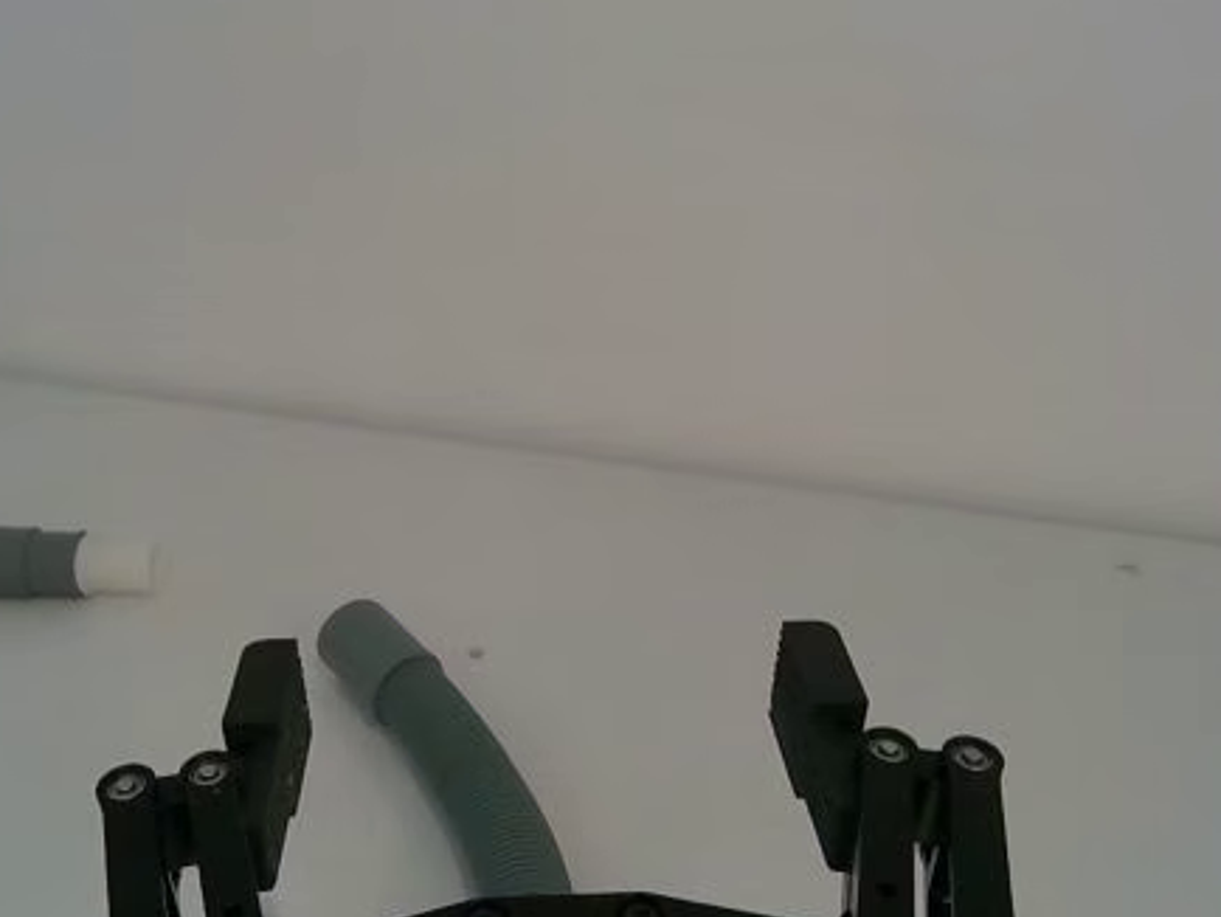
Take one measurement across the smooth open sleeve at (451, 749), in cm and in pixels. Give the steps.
True span ≈ 2.5 cm
Endpoints: (413, 775), (488, 726)
Span in the image = √((488 − 413)² + (775 − 726)²) = 90 px
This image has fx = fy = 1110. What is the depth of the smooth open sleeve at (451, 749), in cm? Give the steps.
Distance = focal length × true span ÷ span in the image = 1110 × 2.5 ÷ 90 = 30.8 cm
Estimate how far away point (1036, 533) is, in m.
0.428
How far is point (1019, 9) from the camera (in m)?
0.369
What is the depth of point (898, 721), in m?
0.334
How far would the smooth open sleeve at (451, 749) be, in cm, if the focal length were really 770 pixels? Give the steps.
Distance = focal length × true span ÷ span in the image = 770 × 2.5 ÷ 90 = 21.4 cm
